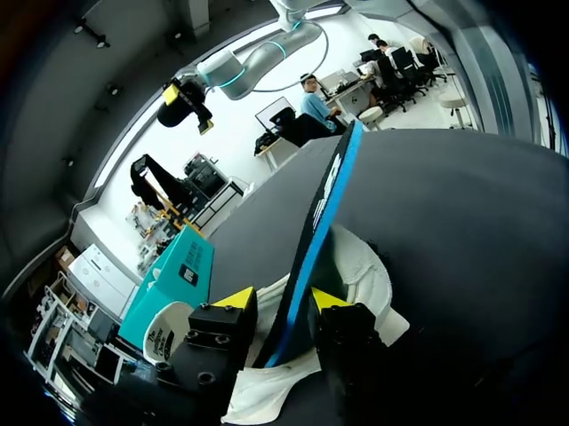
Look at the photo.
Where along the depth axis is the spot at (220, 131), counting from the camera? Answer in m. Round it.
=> Close to 2.67 metres.
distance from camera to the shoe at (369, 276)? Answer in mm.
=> Depth: 114 millimetres.
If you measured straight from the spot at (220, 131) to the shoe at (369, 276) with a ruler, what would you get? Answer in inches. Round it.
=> Best guess: 122 inches.
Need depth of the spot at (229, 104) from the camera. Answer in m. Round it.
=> Somewhere near 2.57 metres.
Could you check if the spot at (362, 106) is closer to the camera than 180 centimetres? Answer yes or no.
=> no
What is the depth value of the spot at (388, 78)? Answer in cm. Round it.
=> 209 centimetres from the camera.
